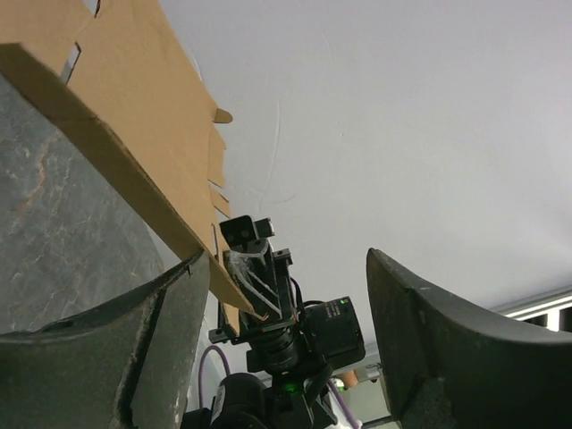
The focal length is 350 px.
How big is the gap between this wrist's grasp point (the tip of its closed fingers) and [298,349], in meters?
0.257

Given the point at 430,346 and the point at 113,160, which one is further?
the point at 113,160

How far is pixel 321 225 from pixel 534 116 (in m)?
0.431

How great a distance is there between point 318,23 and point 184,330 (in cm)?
55.1

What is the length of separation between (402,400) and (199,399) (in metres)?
0.585

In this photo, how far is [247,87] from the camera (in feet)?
1.861

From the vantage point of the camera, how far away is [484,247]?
715mm

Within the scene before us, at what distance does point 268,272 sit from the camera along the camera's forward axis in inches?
13.06

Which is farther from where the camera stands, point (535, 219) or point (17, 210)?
point (535, 219)

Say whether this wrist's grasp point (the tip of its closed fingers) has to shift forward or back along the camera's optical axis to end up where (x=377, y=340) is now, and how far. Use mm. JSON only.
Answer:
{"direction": "back", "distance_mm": 19}

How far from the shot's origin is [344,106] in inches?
23.26

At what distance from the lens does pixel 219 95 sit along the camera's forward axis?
0.568 metres

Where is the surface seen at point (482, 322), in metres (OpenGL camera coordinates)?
(0.041, -0.023, -0.075)

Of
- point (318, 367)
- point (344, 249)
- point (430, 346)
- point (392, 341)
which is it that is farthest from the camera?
point (344, 249)

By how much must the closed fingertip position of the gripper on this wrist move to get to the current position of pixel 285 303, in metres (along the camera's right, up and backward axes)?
(-0.003, -0.059, -0.162)

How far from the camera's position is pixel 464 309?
0.085 meters

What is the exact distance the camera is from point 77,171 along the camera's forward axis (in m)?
0.433

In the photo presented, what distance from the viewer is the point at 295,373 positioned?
15.12 inches

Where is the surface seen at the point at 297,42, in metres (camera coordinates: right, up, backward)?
(0.009, 0.273, -0.551)

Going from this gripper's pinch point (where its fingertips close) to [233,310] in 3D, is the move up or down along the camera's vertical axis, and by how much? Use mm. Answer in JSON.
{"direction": "down", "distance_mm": 57}

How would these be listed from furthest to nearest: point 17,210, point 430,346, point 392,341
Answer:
point 17,210, point 392,341, point 430,346

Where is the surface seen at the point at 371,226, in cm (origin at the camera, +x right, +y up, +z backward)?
(15.3, -2.2, -67.5)

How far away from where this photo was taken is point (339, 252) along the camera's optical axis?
69.1 cm

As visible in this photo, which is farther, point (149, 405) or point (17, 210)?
point (17, 210)

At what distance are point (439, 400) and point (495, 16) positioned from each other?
26.39 inches

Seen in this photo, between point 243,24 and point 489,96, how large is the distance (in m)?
0.431

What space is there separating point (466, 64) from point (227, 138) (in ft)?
1.377
